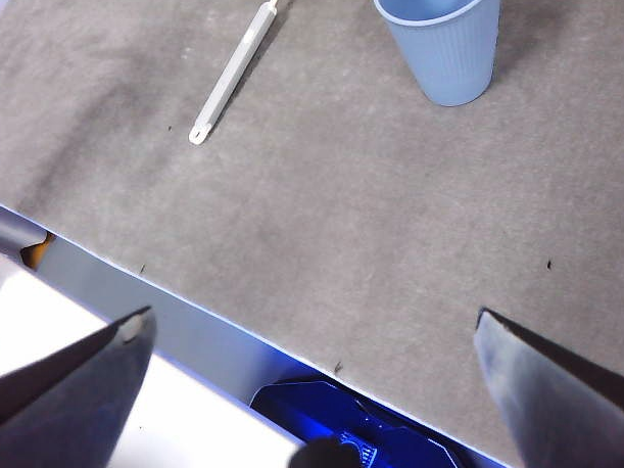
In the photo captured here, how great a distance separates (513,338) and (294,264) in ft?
0.922

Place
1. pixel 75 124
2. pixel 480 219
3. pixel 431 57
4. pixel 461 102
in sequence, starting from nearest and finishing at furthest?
1. pixel 431 57
2. pixel 480 219
3. pixel 461 102
4. pixel 75 124

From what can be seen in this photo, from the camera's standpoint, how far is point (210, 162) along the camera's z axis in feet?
1.519

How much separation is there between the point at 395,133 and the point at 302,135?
0.089 meters

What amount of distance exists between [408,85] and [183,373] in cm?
31.6

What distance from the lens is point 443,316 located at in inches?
12.75

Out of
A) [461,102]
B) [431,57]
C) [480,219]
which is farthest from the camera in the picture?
[461,102]

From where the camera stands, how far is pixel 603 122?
0.324m

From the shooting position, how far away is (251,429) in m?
0.357

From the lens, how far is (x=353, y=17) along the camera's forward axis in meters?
0.453

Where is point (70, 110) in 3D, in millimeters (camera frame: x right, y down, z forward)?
(-305, -156, 589)

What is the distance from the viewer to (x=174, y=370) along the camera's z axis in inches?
15.92

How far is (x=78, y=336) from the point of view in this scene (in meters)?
0.459

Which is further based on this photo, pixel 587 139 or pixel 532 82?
pixel 532 82

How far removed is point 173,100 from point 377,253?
30.8cm

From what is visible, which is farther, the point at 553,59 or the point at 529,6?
the point at 529,6

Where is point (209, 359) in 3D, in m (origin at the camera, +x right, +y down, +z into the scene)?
(-0.280, 0.343, 1.273)

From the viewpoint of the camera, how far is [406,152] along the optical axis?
37.9cm

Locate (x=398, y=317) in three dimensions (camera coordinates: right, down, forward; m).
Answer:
(0.063, 0.061, 0.336)

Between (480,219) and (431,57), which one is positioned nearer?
(431,57)

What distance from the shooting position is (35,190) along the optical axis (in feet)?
1.840

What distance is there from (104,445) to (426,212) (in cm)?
29.1

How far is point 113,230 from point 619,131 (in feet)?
1.500
